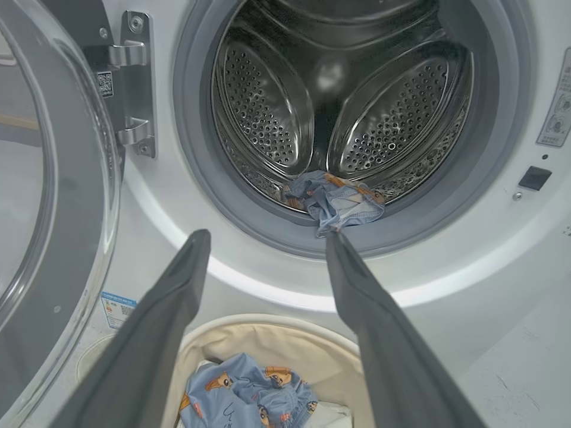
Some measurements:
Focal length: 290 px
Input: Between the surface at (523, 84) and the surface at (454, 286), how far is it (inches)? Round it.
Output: 9 in
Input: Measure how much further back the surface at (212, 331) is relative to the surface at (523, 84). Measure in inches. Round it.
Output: 6 in
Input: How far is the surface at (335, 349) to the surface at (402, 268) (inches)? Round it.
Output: 6 in
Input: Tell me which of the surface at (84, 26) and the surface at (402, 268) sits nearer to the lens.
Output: the surface at (84, 26)
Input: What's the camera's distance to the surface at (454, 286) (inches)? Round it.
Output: 14 in
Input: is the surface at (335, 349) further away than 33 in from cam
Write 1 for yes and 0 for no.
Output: 0
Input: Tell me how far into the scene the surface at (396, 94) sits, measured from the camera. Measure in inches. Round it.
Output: 24 in
